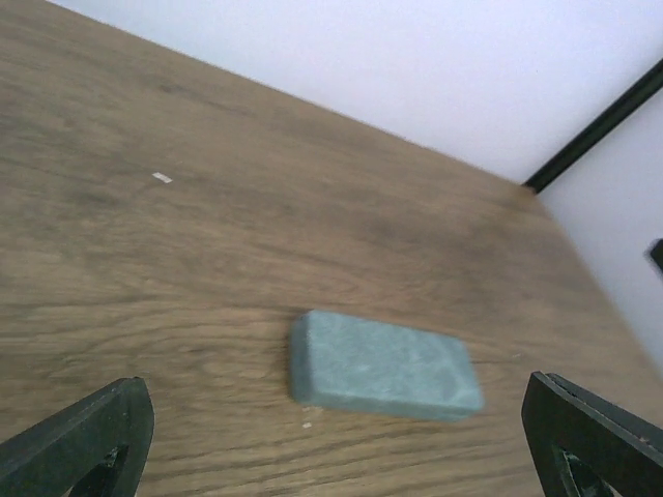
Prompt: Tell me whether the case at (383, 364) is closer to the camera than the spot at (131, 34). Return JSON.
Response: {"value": true}

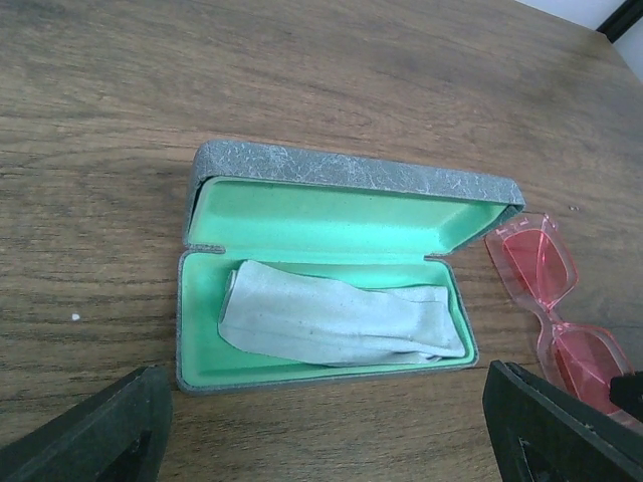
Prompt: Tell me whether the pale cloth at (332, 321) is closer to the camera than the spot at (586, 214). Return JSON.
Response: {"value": true}

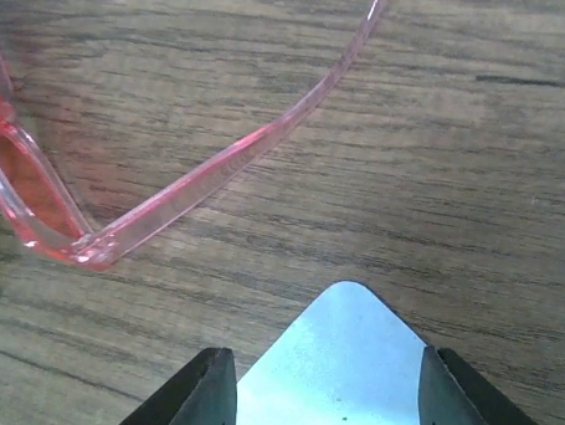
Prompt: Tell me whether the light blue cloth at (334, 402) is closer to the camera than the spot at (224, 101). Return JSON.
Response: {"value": true}

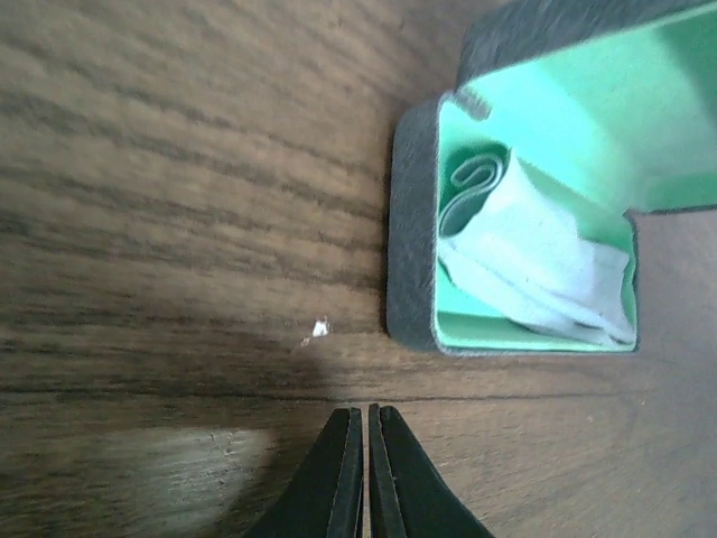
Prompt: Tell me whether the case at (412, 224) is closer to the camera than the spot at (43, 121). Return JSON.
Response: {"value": false}

